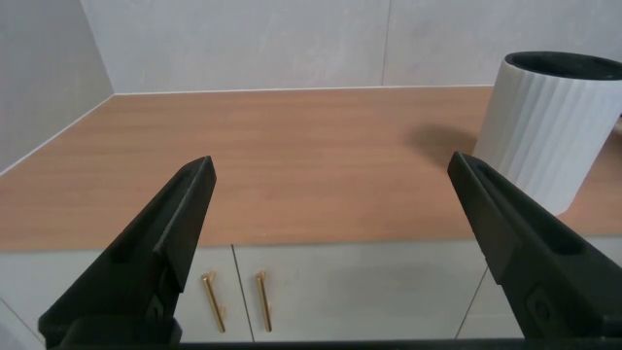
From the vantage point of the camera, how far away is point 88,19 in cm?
78.7

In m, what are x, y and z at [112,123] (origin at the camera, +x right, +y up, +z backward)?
(-0.453, 0.127, -0.731)

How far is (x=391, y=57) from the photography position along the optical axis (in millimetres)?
869

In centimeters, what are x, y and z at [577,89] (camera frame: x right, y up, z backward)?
(29.9, 9.9, -34.8)

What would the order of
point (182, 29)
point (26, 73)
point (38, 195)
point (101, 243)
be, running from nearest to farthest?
1. point (101, 243)
2. point (38, 195)
3. point (26, 73)
4. point (182, 29)

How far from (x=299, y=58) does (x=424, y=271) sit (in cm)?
63.1

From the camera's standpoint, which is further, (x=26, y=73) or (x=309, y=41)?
(x=309, y=41)

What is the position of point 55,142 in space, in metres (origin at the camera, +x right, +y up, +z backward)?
(-0.525, 0.076, -0.658)

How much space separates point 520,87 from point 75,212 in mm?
638

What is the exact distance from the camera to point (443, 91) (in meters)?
0.88

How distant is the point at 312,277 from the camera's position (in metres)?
0.49

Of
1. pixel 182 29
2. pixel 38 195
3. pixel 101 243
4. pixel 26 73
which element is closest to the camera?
pixel 101 243

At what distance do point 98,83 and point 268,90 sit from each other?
43.4cm

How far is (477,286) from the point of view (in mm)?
530

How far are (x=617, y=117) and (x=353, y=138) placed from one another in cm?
38.8

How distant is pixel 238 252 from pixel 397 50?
27.55 inches

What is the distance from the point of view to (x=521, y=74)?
0.38 meters

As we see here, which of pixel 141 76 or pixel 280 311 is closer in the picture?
pixel 280 311

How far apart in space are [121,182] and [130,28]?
49.3cm

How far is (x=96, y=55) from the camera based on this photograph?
801 mm

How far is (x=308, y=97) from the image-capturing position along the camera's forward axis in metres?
0.84

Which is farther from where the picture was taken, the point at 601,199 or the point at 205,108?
the point at 205,108

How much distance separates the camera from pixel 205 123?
0.72 metres
